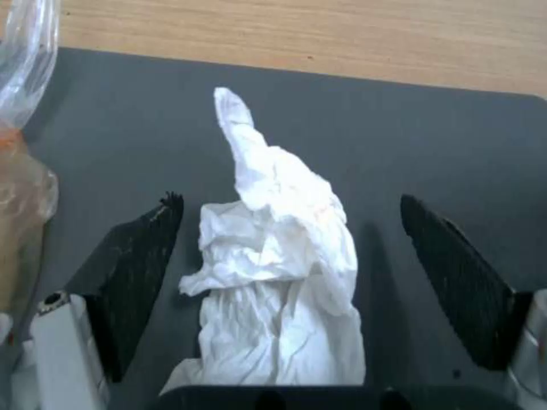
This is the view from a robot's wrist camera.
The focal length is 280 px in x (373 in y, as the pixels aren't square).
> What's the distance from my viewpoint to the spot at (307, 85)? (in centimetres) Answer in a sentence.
Measured from the camera, the spot at (307, 85) is 18.9 centimetres away.
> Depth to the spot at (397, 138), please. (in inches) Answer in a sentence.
Along the camera's viewing axis, the spot at (397, 138) is 6.8 inches out.
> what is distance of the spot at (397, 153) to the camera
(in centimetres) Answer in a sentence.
Along the camera's viewing axis, the spot at (397, 153) is 16.6 centimetres out.
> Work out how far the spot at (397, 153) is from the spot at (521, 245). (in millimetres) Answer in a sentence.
The real-world distance between the spot at (397, 153) and the spot at (521, 245) is approximately 70 millimetres.
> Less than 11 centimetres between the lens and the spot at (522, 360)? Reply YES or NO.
YES.
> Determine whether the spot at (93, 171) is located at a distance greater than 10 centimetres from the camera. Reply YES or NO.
YES.
